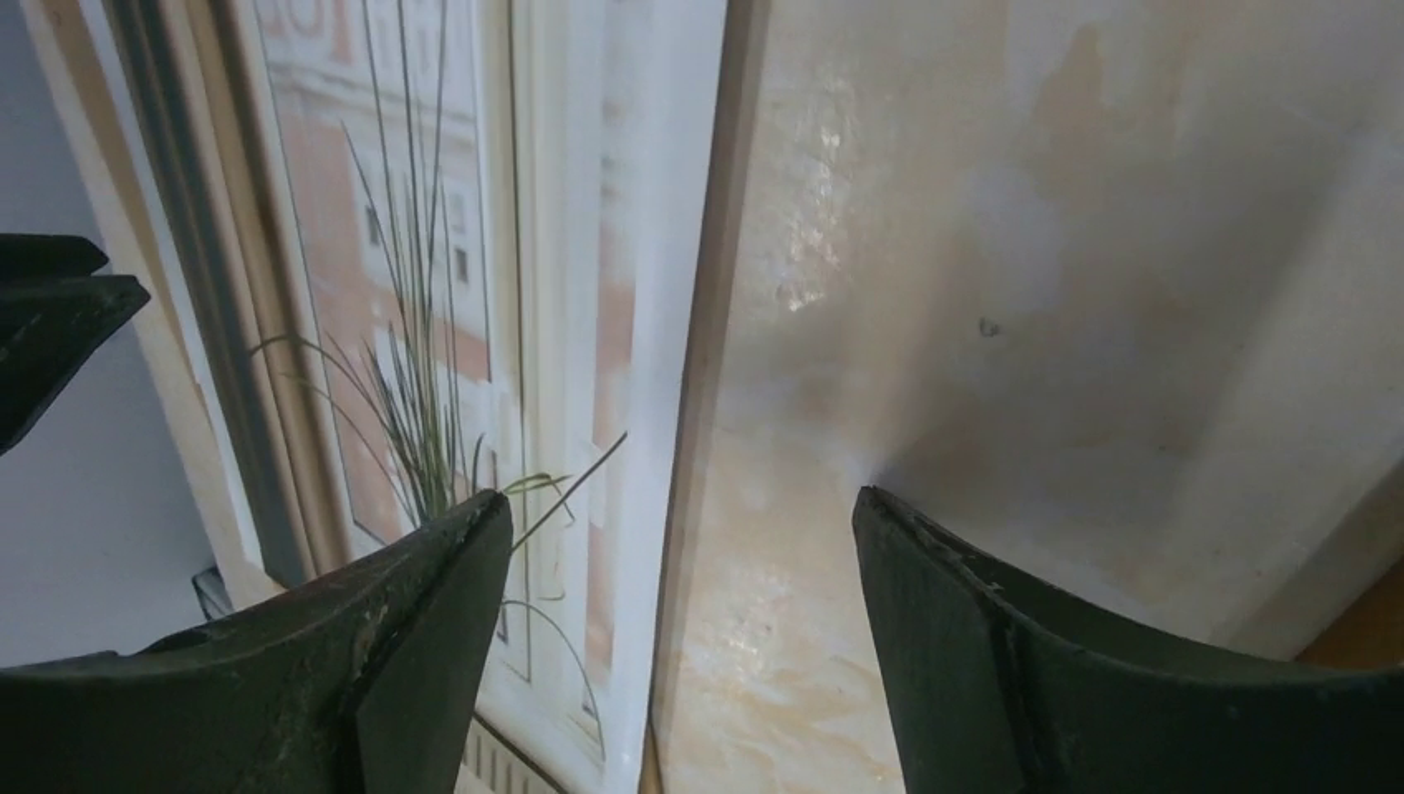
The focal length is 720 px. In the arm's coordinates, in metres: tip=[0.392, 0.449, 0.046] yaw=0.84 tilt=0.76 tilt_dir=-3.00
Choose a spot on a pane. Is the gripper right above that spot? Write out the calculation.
Pane: pixel (363, 177)
Spot straight below the gripper: (744, 458)
Error right in the picture ≈ -0.127 m
Error up in the picture ≈ 0.056 m
Picture right, in the arm's axes = (cos(yaw), sin(yaw)) = (cos(0.84), sin(0.84)) = (0.667, 0.745)
Picture up, in the arm's axes = (-sin(yaw), cos(yaw)) = (-0.745, 0.667)
Move = error right × picture right + error up × picture up = -0.127 × (0.667, 0.745) + 0.056 × (-0.745, 0.667) = (-0.126, -0.057) m
Target = tip + move = (0.392, 0.449) + (-0.126, -0.057) = (0.266, 0.392) m
Length of the move = √((-0.126)² + (-0.057)²) = 0.138 m
Lined up (within 0.02 m)? 0.138 ≥ 0.02, so no
